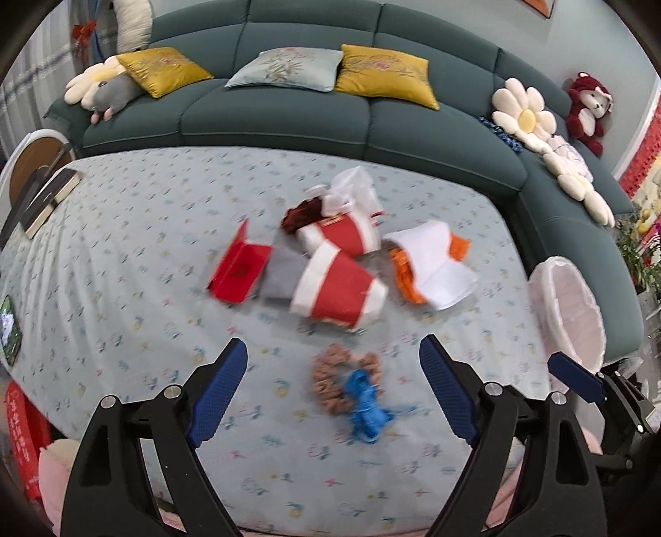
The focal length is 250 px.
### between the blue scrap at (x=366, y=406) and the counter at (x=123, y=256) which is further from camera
Probably the counter.

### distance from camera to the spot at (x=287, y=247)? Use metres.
0.334m.

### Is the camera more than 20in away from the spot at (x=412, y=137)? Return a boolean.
true

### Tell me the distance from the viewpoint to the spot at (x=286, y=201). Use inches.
I'd estimate 15.1in.

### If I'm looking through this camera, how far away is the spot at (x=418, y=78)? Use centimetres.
80.8cm.

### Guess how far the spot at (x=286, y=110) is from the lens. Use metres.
Around 0.728m.

